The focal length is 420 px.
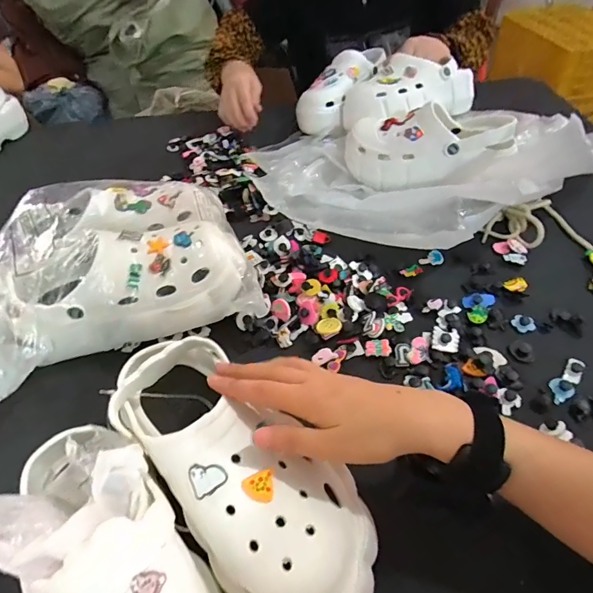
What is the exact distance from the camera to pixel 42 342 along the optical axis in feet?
1.440

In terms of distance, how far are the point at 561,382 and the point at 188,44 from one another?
205.0 centimetres

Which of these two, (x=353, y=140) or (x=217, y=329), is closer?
(x=217, y=329)

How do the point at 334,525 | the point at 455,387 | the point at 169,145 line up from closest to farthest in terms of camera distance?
the point at 334,525
the point at 455,387
the point at 169,145

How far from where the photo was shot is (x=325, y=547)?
28.2 centimetres

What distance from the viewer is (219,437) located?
1.028 ft

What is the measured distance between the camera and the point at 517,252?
0.543 meters

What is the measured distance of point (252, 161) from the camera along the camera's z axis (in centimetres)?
73.7

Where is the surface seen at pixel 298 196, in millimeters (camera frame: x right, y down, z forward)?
(4, -155, 653)

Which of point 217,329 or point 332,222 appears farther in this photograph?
point 332,222

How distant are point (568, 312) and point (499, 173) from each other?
183 millimetres

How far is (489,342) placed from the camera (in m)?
0.459

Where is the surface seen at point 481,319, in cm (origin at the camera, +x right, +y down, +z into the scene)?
(20.9, 2.6, 47.1)

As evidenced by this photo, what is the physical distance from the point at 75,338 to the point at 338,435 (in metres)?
0.321

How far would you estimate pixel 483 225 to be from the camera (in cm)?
56.6

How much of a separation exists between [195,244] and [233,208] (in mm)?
196

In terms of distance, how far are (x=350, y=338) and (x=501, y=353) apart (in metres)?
0.159

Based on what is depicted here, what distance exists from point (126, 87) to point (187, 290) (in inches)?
88.15

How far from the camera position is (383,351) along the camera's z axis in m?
0.457

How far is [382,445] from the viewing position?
11.26 inches

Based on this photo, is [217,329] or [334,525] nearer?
[334,525]

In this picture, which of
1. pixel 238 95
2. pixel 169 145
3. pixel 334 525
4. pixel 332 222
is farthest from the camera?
pixel 169 145

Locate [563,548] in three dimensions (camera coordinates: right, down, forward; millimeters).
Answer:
(192, 181, 301)
